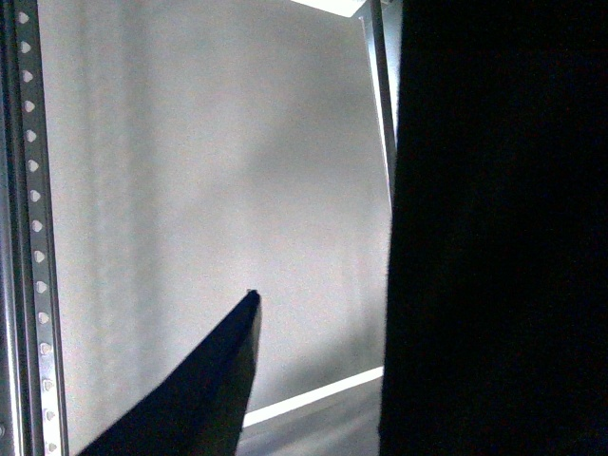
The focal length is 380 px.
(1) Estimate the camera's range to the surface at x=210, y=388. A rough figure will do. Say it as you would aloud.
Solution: seven centimetres
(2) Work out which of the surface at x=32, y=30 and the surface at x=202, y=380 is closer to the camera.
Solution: the surface at x=202, y=380
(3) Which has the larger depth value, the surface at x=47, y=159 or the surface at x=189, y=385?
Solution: the surface at x=47, y=159
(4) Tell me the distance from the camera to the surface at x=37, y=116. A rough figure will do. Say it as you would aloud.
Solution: seventy-one centimetres
